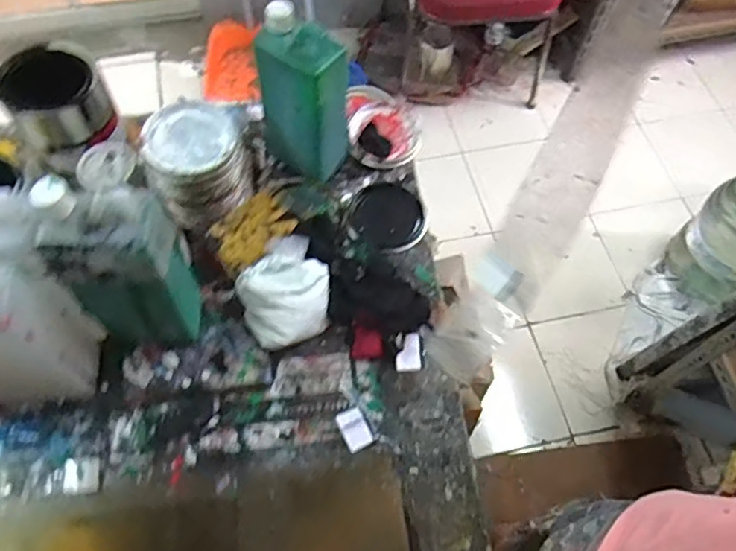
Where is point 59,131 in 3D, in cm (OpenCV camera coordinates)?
(-34.7, -16.2, 67.3)

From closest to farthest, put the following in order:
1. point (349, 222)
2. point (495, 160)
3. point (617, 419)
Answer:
point (349, 222)
point (617, 419)
point (495, 160)

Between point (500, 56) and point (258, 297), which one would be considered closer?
point (258, 297)

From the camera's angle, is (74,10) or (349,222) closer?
(349,222)

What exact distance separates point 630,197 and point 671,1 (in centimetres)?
64.3

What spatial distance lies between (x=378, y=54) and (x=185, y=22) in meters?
0.696

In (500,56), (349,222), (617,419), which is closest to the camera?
(349,222)

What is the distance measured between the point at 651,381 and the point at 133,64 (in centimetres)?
195.6

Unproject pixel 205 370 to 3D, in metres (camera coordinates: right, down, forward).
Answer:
(-0.177, 0.103, 0.650)

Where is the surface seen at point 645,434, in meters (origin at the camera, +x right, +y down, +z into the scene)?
(0.679, 0.389, 1.463)

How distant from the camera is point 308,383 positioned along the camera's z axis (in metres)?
0.661

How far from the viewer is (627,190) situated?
2.125 meters

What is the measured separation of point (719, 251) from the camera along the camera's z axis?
1.521 meters

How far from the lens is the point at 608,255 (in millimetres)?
1712

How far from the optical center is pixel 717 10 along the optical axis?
195.0 centimetres

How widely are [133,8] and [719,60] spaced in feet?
6.842

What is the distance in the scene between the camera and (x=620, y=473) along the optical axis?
1.358 meters

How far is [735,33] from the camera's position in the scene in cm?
202.5

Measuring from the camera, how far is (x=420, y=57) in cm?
187.4

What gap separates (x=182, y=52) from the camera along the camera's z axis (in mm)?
2120

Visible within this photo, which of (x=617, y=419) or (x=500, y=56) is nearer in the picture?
(x=617, y=419)

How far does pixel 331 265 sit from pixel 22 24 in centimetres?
210.7

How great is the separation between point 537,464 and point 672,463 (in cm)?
30.5
